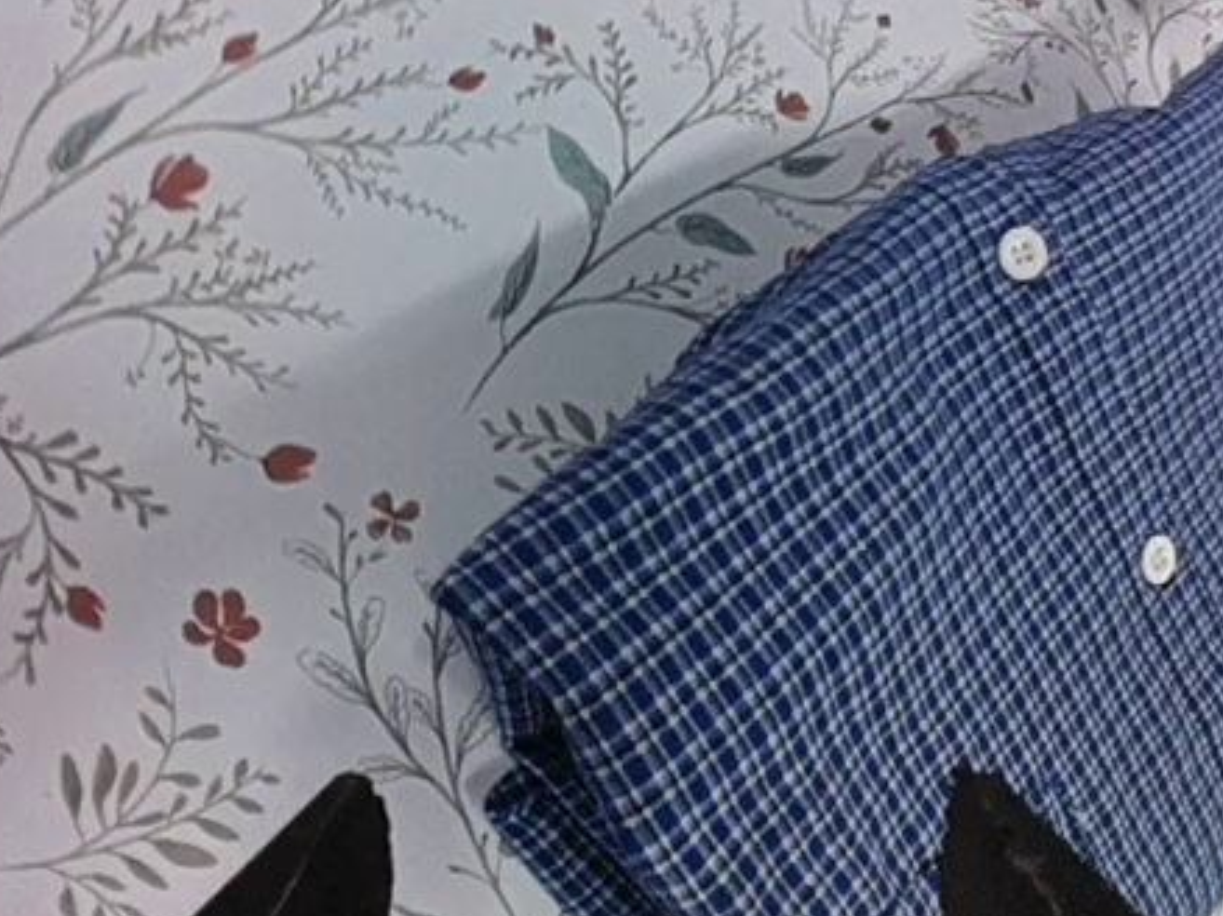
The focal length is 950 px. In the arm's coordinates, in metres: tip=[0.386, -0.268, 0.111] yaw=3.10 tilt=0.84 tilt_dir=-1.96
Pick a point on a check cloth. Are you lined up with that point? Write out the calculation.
Check cloth: pixel (844, 571)
Spot straight below the gripper: (480, 735)
Error right in the image ≈ 0.059 m
Error up in the image ≈ 0.034 m
Image right, in the arm's axes = (cos(yaw), sin(yaw)) = (cos(3.10), sin(3.10)) = (-0.999, 0.042)
Image up, in the arm's axes = (-sin(yaw), cos(yaw)) = (-0.042, -0.999)
Move = error right × image right + error up × image up = 0.059 × (-0.999, 0.042) + 0.034 × (-0.042, -0.999) = (-0.060, -0.031) m
New position = tip + move = (0.386, -0.268) + (-0.060, -0.031) = (0.326, -0.299) m
Distance to move = √((-0.060)² + (-0.031)²) = 0.068 m
Lined up (within 0.02 m)? 0.068 ≥ 0.02, so no
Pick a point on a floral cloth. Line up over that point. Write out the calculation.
Floral cloth: pixel (302, 82)
Spot straight below the gripper: (480, 735)
Error right in the image ≈ -0.057 m
Error up in the image ≈ 0.156 m
Image right, in the arm's axes = (cos(yaw), sin(yaw)) = (cos(3.10), sin(3.10)) = (-0.999, 0.042)
Image up, in the arm's axes = (-sin(yaw), cos(yaw)) = (-0.042, -0.999)
Move = error right × image right + error up × image up = -0.057 × (-0.999, 0.042) + 0.156 × (-0.042, -0.999) = (0.050, -0.158) m
New position = tip + move = (0.386, -0.268) + (0.050, -0.158) = (0.436, -0.426) m
Distance to move = √(0.050² + (-0.158)²) = 0.166 m
Lined up before moving (within 0.02 m)? 0.166 ≥ 0.02, so no
